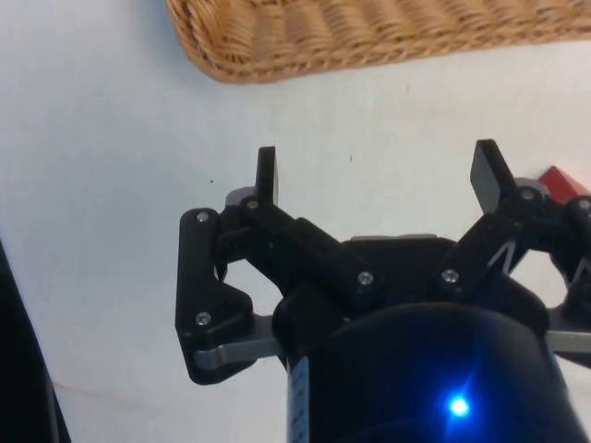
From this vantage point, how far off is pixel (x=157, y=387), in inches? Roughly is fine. Close to 24 inches.
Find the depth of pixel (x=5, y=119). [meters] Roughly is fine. Approximately 0.41 meters.
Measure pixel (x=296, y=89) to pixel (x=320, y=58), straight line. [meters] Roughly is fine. Roughly 0.08 meters in a straight line.
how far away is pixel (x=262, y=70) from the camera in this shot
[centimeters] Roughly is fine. It's about 33 centimeters away.
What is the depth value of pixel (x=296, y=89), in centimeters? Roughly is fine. The depth is 41 centimeters.
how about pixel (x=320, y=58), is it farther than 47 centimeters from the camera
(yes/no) No.
